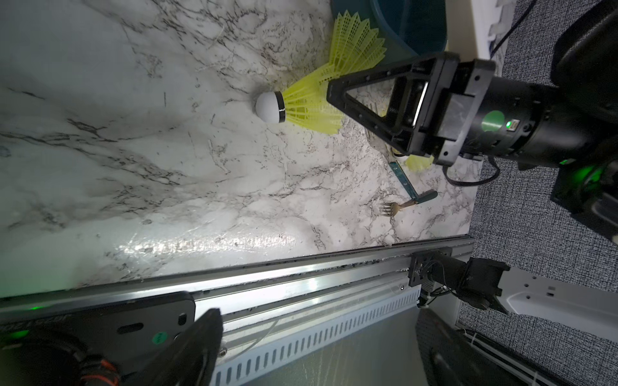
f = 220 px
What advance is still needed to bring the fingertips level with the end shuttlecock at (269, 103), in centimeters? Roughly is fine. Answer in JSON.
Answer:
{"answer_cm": 15}
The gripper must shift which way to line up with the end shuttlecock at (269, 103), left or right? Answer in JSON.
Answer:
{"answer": "left"}
